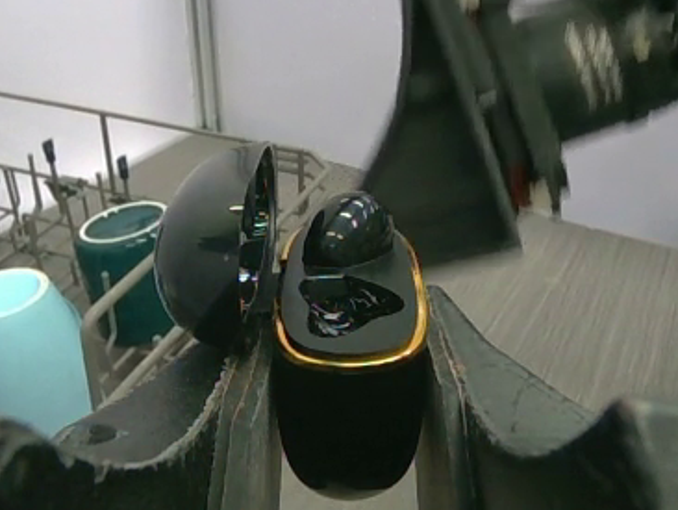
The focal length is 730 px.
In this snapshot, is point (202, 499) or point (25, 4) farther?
point (25, 4)

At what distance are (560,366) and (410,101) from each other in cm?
41.9

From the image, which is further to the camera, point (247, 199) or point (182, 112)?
point (182, 112)

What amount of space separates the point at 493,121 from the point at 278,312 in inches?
6.16

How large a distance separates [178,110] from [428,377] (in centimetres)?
97.8

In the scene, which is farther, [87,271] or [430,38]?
[87,271]

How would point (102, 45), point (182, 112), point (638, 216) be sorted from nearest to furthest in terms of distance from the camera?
1. point (638, 216)
2. point (102, 45)
3. point (182, 112)

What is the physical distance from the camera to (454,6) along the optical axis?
0.23 metres

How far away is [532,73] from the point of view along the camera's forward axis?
248 mm

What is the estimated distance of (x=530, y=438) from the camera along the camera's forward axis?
73mm

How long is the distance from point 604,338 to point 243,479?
0.60 meters

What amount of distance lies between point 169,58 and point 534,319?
2.014ft

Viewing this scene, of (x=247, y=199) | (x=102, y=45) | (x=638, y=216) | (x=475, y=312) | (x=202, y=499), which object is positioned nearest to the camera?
(x=202, y=499)

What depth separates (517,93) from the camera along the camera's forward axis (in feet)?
0.80

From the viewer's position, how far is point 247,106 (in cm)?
103.3

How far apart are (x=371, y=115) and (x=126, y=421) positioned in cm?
87.3

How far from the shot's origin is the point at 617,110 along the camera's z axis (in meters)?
0.26

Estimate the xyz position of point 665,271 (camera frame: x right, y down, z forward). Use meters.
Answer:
(0.332, 0.017, 0.725)

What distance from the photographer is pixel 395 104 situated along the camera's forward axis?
245 millimetres

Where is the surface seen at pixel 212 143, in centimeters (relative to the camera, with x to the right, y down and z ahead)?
(-17.1, -15.1, 98.2)

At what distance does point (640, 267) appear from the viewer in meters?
0.73

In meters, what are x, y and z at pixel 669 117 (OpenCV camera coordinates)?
(0.350, -0.145, 0.746)

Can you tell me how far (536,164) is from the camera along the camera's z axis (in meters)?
0.25
